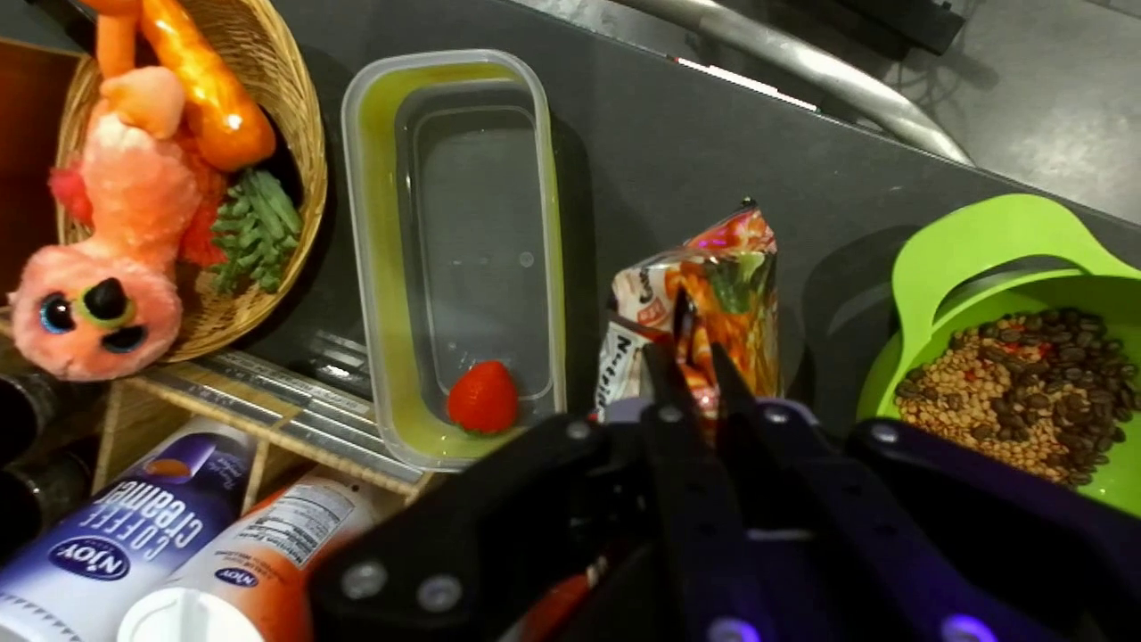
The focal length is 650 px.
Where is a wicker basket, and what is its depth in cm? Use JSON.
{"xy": [243, 28], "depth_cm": 38.2}
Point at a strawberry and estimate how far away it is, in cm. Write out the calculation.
Location: (485, 395)
Edges: (482, 362), (482, 433)
Apparent span = 433 − 362 = 71 px
Real span ≈ 4.5 cm
Depth = focal length × real span ÷ apparent span = 650 × 4.5 ÷ 71 = 41.2 cm
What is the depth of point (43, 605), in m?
0.287
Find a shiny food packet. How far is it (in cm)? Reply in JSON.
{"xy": [695, 295], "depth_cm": 16.5}
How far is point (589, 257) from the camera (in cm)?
42.4
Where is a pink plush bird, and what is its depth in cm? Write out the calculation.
Location: (96, 306)
Edges: (69, 379), (180, 83)
Apparent span = √((180 − 69)² + (379 − 83)²) = 316 px
Real span ≈ 16.3 cm
Depth = focal length × real span ÷ apparent span = 650 × 16.3 ÷ 316 = 33.5 cm
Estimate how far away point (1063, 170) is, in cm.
115.1
